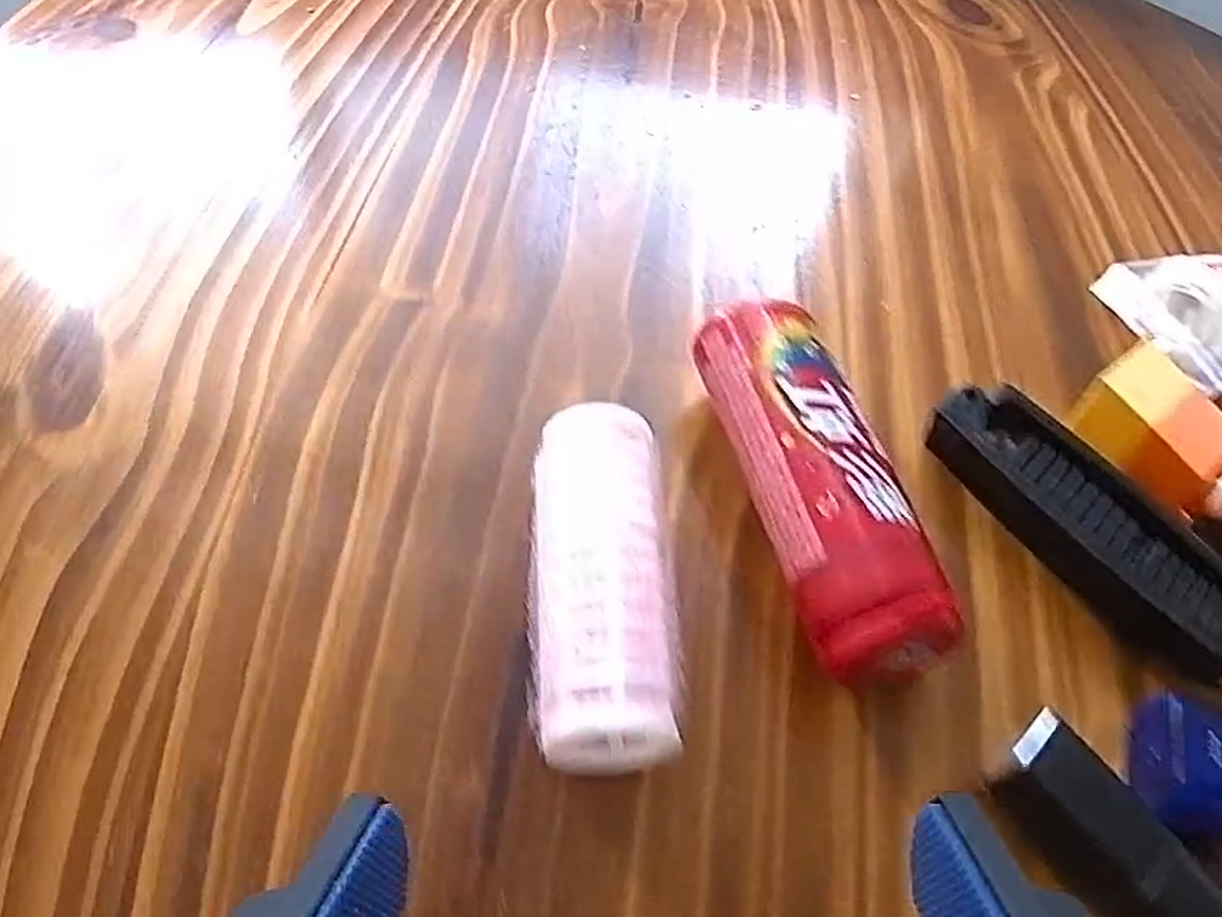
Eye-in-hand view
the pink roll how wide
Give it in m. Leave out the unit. 0.028
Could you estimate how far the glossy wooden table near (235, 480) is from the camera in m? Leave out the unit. 0.196
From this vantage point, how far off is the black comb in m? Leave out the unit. 0.199
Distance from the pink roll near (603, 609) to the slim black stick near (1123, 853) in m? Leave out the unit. 0.117
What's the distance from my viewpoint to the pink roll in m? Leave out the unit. 0.163
